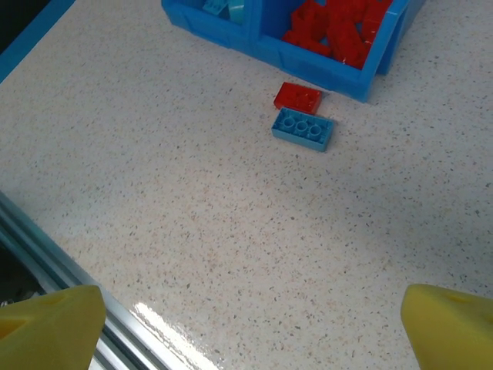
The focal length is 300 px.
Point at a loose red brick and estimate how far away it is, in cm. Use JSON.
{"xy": [297, 96], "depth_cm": 35.8}
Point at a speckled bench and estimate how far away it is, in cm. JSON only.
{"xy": [154, 216], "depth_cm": 37.1}
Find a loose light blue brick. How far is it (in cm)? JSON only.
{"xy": [302, 128], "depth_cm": 35.4}
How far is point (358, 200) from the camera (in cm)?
32.4
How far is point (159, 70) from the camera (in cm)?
45.0
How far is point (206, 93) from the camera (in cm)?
41.6
